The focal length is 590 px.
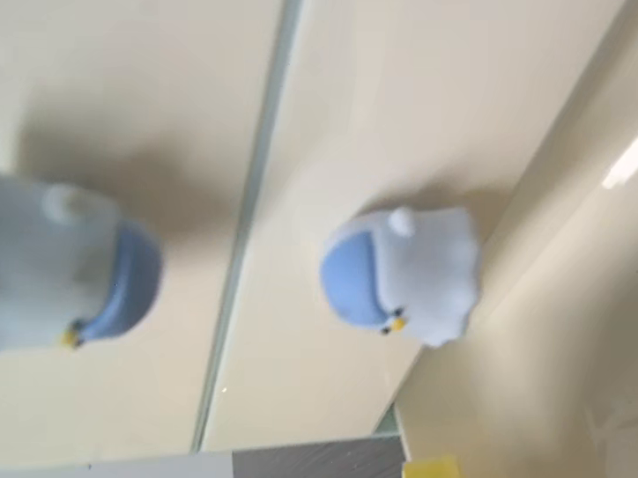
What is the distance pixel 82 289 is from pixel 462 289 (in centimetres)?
6.3

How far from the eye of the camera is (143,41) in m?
0.09

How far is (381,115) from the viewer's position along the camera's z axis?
0.352 feet

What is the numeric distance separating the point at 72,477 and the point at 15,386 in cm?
67.0

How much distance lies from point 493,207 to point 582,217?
0.06 meters

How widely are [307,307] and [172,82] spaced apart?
0.06 m

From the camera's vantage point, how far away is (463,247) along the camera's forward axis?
4.50 inches

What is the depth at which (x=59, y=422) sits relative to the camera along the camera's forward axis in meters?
0.15

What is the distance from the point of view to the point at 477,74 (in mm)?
104

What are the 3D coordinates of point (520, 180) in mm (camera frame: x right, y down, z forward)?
(43, -12, 123)

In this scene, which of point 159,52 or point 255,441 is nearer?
point 159,52

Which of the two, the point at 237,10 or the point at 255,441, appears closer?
the point at 237,10

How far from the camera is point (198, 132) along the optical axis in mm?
105

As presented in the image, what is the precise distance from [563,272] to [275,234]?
10.4 cm

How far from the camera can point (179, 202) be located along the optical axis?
11.3cm

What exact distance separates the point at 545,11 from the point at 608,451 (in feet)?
0.40

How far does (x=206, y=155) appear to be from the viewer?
108 mm

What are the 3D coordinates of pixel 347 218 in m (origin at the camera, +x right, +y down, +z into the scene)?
(0.007, -0.003, 0.123)

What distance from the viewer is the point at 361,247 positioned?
11.4cm

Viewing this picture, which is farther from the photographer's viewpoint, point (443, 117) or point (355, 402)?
point (355, 402)

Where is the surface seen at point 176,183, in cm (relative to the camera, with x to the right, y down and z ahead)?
(-2.2, -0.8, 11.0)
